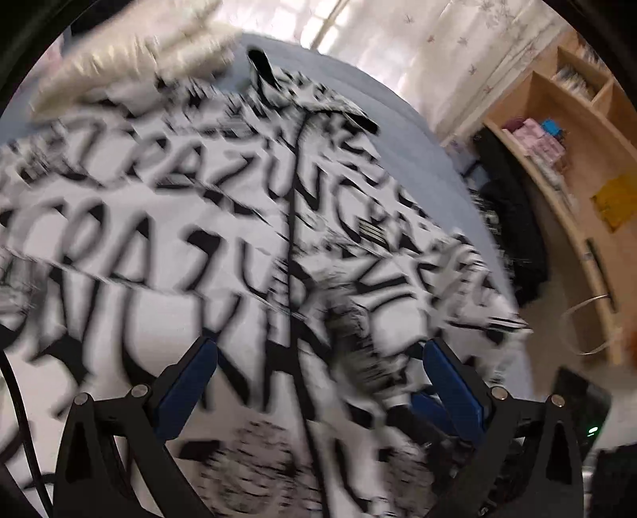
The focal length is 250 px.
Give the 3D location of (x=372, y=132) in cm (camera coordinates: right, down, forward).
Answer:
(10.5, -26.3, 40.9)

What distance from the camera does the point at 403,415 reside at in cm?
17.6

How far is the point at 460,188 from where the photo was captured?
598 millimetres

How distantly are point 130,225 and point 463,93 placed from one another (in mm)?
1323

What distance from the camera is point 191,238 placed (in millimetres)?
178

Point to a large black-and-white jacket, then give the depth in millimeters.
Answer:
[190,238], 177 millimeters

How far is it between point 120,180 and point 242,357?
19.3cm

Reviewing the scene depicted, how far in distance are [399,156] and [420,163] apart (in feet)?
0.27

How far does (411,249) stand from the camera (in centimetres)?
31.5

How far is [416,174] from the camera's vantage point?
468mm

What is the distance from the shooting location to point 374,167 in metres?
0.38

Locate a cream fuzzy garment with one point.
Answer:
(131, 51)

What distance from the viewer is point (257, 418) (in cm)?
13.0

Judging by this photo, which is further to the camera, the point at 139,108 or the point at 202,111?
the point at 202,111

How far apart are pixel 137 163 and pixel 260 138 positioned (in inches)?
6.36

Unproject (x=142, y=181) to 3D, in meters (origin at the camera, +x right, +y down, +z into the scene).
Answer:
(-0.161, -0.081, 0.173)

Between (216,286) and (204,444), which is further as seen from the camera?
(216,286)

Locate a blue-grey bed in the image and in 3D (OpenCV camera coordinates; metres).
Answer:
(421, 131), at (0.376, -0.501, 0.726)

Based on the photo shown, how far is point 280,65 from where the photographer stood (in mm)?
480

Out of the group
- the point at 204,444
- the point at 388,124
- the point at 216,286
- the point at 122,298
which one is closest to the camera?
the point at 204,444
